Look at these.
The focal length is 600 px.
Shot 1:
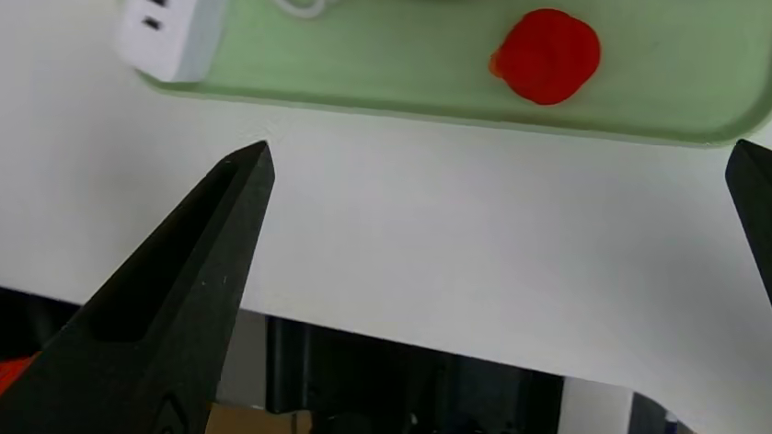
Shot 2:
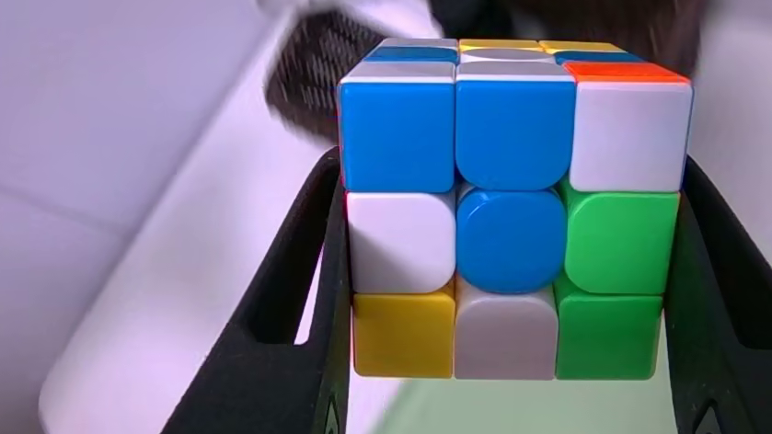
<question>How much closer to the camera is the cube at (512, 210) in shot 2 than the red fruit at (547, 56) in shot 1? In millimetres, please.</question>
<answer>174 mm</answer>
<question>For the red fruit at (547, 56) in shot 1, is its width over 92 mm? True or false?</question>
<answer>False</answer>
